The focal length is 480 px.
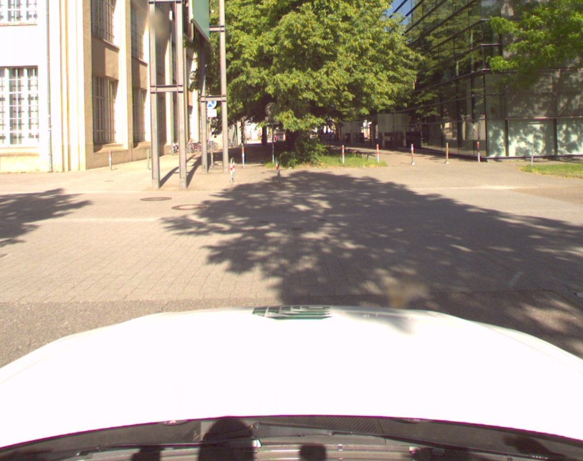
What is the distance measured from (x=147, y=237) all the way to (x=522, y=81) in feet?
55.9

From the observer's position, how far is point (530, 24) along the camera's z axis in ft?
55.1

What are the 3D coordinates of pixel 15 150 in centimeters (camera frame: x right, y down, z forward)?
(-1210, -341, 2043)

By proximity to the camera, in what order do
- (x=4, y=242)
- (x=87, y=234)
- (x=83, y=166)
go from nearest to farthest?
(x=4, y=242) < (x=87, y=234) < (x=83, y=166)

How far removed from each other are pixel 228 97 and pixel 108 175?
6343mm

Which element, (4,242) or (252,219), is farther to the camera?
(252,219)

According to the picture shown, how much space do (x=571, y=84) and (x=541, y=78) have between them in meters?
2.58

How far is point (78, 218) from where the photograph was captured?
31.5 ft

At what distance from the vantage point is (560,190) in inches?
507

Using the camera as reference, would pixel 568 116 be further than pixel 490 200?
Yes

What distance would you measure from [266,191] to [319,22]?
737 cm

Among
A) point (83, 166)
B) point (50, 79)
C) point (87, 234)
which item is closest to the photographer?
point (87, 234)

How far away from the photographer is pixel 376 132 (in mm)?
38712

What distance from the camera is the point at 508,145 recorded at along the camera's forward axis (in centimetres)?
2092

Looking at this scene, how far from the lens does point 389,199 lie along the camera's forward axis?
11.5 metres

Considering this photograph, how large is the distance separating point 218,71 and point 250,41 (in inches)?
162

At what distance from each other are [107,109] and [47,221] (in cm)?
1746

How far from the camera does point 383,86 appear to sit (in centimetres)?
2148

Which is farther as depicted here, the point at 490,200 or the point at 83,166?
the point at 83,166

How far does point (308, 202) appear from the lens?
1105 cm

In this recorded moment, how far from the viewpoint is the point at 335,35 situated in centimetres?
1652

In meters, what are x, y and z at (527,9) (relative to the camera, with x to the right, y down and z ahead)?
(10.02, -9.14, 18.87)

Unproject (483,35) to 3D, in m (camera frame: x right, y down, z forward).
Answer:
(10.29, -10.19, 24.06)
